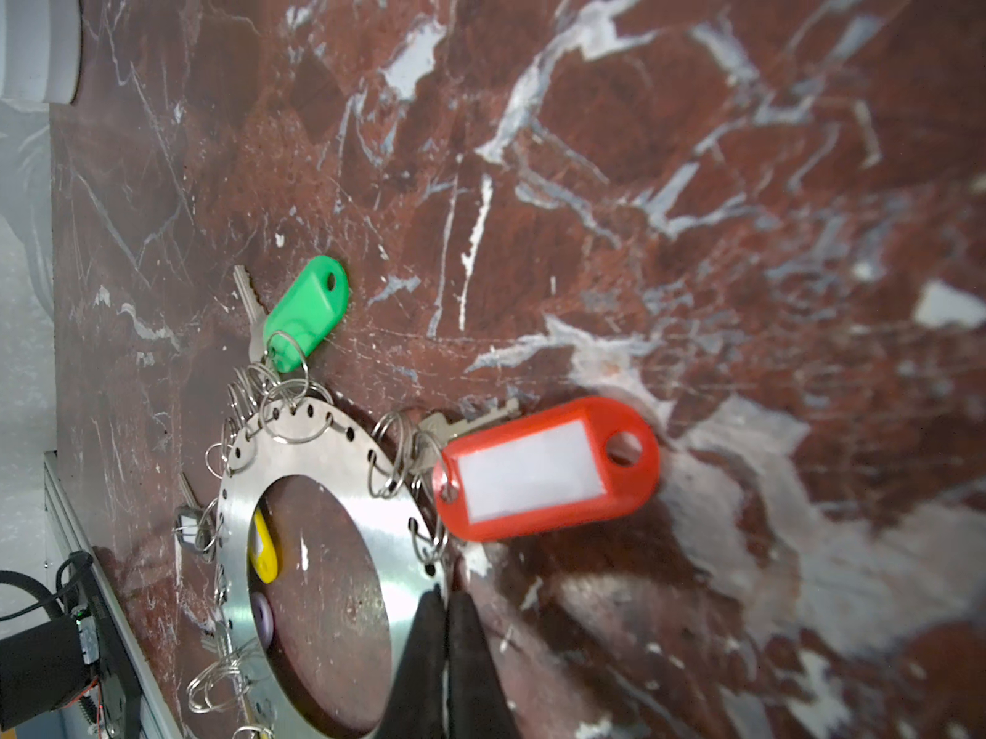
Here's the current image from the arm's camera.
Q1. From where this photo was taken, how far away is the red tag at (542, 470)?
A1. 0.085 m

